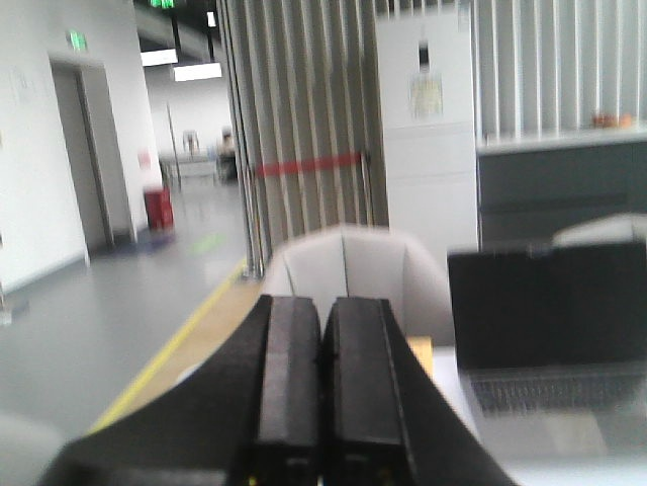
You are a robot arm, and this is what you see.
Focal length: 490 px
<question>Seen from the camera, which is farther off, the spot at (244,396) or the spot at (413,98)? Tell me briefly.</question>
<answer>The spot at (413,98), I'd say.</answer>
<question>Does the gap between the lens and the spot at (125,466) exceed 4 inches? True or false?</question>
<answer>False</answer>
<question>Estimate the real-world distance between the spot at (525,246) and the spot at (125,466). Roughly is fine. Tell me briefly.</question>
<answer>Roughly 31 inches in a straight line.</answer>
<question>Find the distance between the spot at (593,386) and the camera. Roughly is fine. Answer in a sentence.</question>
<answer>The spot at (593,386) sits about 29 inches away.</answer>
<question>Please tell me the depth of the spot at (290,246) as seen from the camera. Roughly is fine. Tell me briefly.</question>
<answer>48 inches or so.</answer>
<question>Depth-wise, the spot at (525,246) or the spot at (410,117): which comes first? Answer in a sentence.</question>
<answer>It looks like the spot at (525,246) is nearer.</answer>
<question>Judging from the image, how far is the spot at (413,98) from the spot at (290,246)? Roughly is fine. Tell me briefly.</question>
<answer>About 89 inches apart.</answer>
